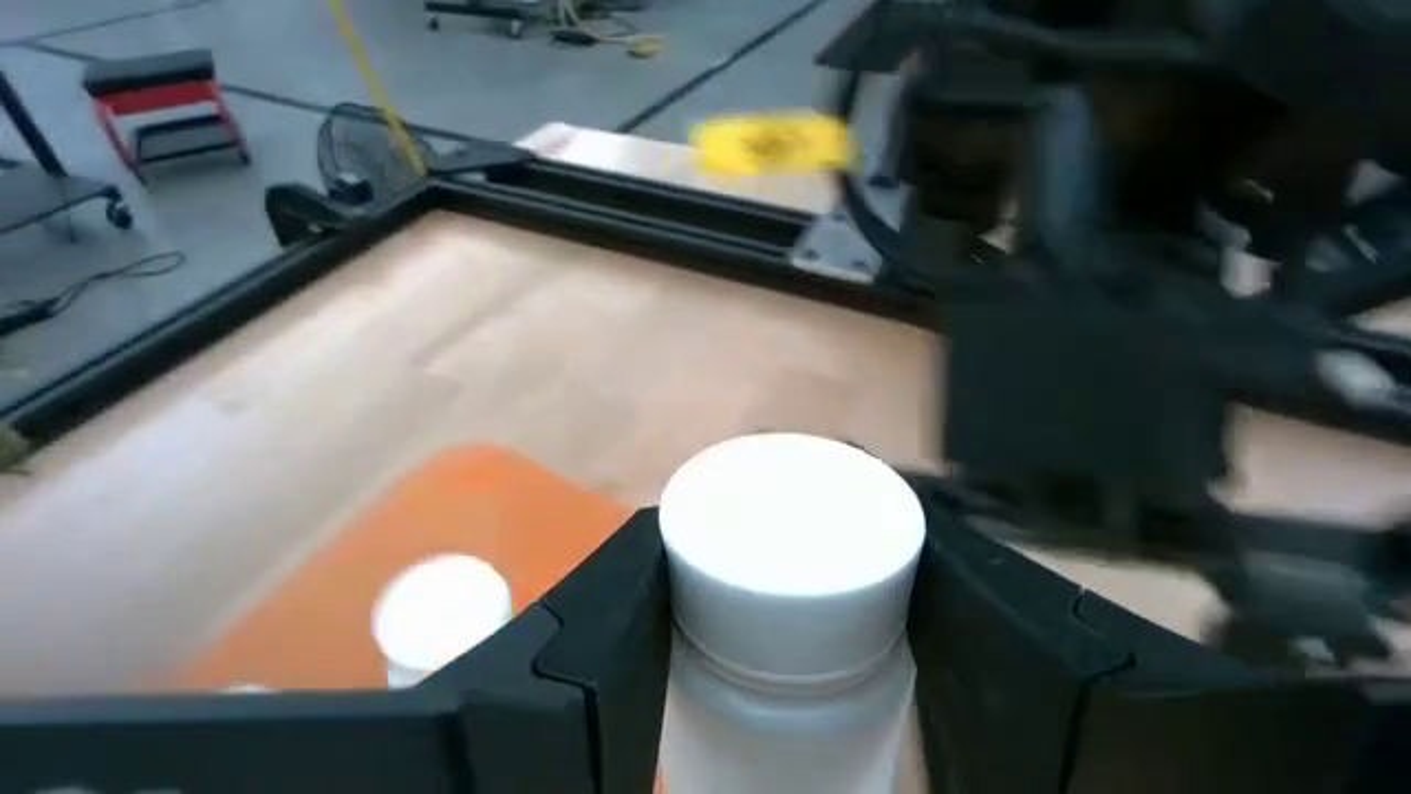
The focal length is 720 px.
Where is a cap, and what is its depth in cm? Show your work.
Position in the image: (785, 660)
Edge pixels: (669, 558), (916, 558)
Span in the image = 916 - 669 = 247 px
Actual span ~ 3.0 cm
Depth = focal length * actual span / span in the image = 720 * 3.0 / 247 = 8.7 cm
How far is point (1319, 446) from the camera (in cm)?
34.3
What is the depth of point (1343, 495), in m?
0.32
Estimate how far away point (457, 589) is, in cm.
20.2
